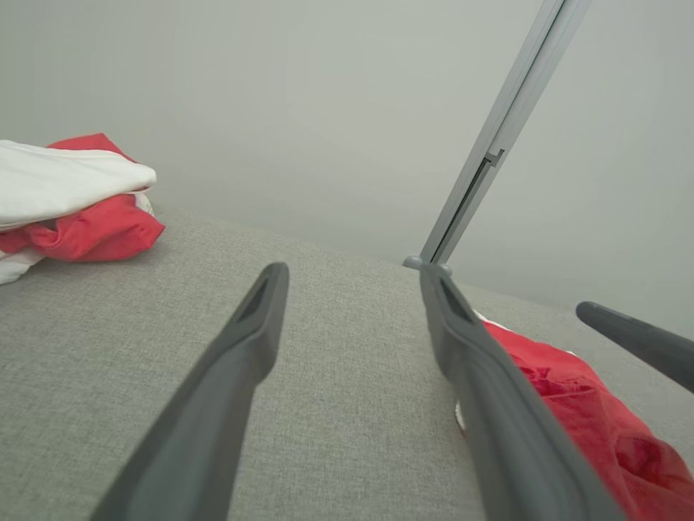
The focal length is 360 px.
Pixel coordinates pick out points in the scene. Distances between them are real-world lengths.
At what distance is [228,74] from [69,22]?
26.1 cm

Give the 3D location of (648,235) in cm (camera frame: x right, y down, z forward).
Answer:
(64.4, -5.3, 70.8)

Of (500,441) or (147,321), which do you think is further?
(147,321)

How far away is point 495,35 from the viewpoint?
1.781ft

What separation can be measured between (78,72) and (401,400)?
735 millimetres

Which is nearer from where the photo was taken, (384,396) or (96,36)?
(384,396)

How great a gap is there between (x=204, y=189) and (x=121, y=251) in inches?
17.54

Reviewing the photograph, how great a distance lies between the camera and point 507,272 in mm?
777

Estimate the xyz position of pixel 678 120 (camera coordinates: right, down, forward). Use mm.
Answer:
(602, -254, 585)

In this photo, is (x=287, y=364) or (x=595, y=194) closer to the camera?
(x=287, y=364)

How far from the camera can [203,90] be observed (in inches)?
23.94

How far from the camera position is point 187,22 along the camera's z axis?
554 millimetres

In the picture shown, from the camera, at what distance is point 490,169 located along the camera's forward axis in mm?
661

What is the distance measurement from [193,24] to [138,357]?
556 millimetres

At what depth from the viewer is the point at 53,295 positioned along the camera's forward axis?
0.253 m

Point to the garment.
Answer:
[591,420]

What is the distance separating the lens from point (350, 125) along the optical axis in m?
0.627

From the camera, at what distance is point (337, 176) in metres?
0.677
